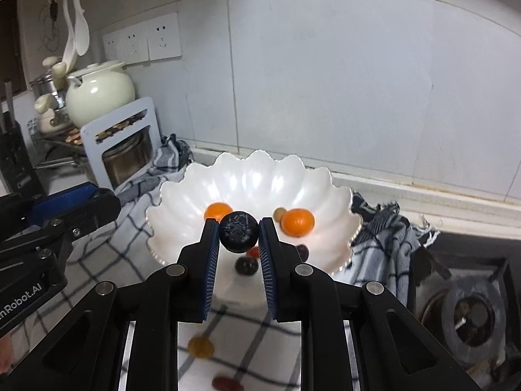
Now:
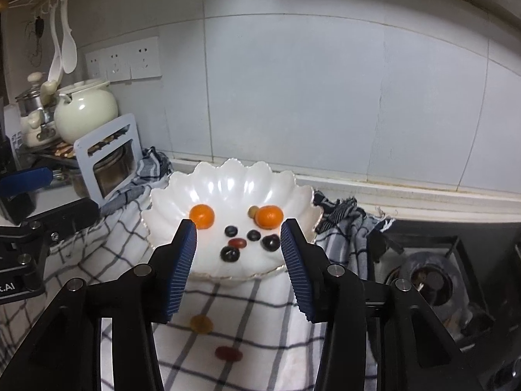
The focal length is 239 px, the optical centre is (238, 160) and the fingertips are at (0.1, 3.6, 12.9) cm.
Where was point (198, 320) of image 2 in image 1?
[198, 342]
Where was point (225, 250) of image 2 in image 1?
[242, 261]
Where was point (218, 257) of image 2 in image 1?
[232, 268]
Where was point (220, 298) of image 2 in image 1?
[228, 318]
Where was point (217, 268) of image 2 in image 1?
[230, 281]
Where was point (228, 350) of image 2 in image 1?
[228, 380]
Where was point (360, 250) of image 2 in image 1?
[402, 273]
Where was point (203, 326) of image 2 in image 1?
[203, 350]
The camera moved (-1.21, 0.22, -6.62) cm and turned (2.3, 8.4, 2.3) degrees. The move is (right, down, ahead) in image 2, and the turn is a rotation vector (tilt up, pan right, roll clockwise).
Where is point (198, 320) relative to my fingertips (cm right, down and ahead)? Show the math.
Match in image 1: (198, 342)
Lens distortion: too large to triangulate
Depth by eye ~ 24.1 cm
Right of the camera ~ -4.9 cm
Down from the camera ~ 19.6 cm
From the fingertips = (right, down, depth) - fingertips = (-4.9, 19.6, 24.1) - (0.1, 3.6, 12.9) = (-5.0, 16.0, 11.2) cm
Between the fingers? no
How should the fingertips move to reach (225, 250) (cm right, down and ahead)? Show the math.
Match in image 1: (242, 261)
Lens distortion: small
Without the rotation = (242, 261) rotated by (-2.3, -8.4, -2.3) degrees = (211, 274)
Parallax in y = 274 - 250 = 24 px
Pixels from centre = 274 - 160 = 114 px
Depth = (focal length * move down - pixels from centre * move ahead) / parallax = (239 * 0.22 - 114 * (-6.62)) / 24 = (52.58 - (-754.68)) / 24 = 807.26 / 24 = 33.6 cm
Right of the camera ~ -1.9 cm
Down from the camera ~ 13.5 cm
From the fingertips = (right, down, depth) - fingertips = (-1.9, 13.5, 33.6) - (0.1, 3.6, 12.9) = (-2.0, 9.9, 20.7) cm
Between the fingers? no
